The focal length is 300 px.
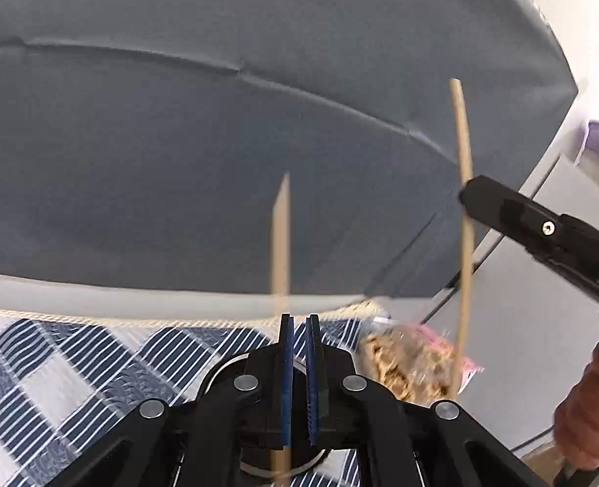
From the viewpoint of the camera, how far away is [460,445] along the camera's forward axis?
0.164 ft

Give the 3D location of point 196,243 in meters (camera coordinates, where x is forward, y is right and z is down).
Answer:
(0.354, -0.126, -0.001)

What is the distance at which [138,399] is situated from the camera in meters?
0.274

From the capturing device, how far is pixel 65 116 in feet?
0.637

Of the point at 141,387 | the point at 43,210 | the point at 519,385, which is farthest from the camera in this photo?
the point at 519,385

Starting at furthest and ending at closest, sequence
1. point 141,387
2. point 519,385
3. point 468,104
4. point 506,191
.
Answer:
point 519,385 > point 468,104 > point 141,387 > point 506,191

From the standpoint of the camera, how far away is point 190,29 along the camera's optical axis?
19.1 centimetres

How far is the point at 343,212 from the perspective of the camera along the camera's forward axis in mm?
394

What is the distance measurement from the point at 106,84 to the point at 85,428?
1.125 feet

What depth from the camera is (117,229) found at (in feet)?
0.983

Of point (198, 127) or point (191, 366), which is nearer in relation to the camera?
point (198, 127)

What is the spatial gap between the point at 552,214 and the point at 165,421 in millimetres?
153

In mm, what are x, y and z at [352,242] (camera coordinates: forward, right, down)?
(444, 79, -2)

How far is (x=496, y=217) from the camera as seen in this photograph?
10.6 centimetres

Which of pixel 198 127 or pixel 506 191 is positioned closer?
pixel 506 191

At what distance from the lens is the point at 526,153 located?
16.91 inches

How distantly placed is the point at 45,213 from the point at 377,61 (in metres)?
0.394

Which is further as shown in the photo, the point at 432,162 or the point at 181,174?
the point at 432,162

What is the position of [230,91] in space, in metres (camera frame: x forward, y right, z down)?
(0.242, -0.062, -0.137)

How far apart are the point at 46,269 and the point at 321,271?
411 millimetres

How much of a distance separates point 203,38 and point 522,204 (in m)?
0.253

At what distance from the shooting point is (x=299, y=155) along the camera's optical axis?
313 mm

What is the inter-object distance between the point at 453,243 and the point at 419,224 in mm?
142
